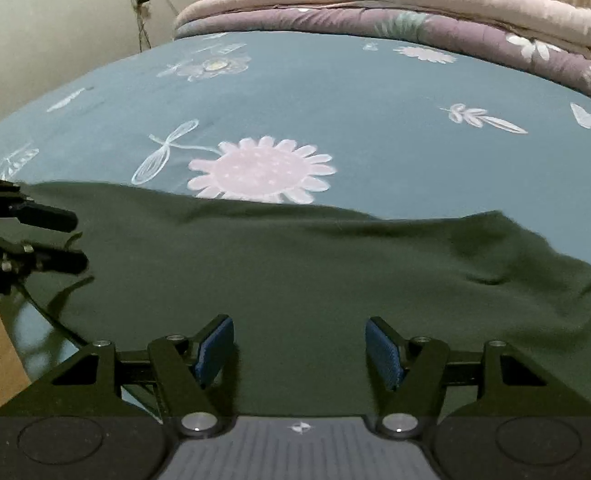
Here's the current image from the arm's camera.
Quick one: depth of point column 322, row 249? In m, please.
0.219 metres
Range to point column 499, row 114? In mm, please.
400 millimetres
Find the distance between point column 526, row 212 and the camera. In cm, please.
24.6 centimetres
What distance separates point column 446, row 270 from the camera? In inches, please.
7.8 inches
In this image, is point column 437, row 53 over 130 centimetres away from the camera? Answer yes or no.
No
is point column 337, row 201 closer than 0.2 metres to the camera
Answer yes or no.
No
